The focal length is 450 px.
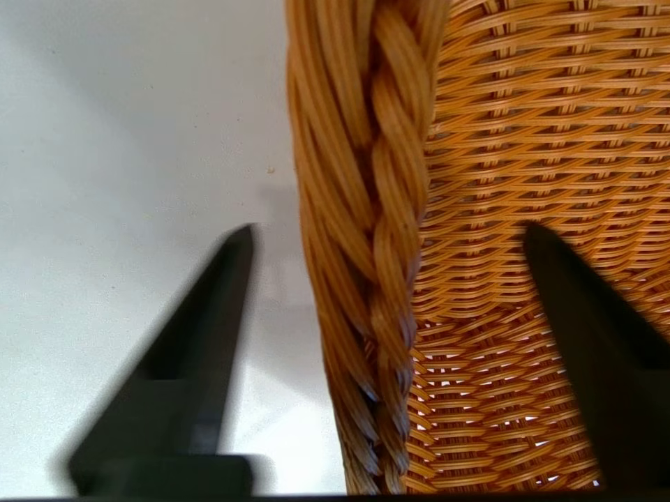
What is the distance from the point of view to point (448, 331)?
163 mm

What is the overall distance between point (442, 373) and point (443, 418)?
16 millimetres

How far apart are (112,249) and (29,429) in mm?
92

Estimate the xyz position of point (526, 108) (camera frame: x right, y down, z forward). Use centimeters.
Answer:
(5.7, -4.2, 13.0)

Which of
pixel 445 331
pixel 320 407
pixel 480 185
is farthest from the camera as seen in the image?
pixel 320 407

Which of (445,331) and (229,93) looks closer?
(229,93)

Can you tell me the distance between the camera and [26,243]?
13.5cm

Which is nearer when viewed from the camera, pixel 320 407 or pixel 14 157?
pixel 14 157

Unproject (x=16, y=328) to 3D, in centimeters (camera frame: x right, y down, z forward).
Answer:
(-10.3, 2.5, 15.1)

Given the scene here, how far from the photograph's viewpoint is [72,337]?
158 millimetres

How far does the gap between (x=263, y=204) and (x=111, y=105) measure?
0.162ft

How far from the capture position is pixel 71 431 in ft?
0.607

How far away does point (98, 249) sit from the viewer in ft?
0.466

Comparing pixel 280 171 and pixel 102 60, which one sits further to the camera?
pixel 280 171

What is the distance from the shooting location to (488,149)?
0.437ft

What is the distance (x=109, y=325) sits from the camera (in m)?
0.159

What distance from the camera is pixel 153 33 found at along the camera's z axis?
4.43 inches

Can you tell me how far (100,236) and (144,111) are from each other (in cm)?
4.2

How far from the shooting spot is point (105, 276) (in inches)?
5.81

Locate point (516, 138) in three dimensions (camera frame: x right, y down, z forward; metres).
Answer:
(0.054, -0.034, 0.132)

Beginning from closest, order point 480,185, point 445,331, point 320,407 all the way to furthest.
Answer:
point 480,185
point 445,331
point 320,407

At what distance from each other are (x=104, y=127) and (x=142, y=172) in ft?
0.049

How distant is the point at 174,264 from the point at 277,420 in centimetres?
10.1
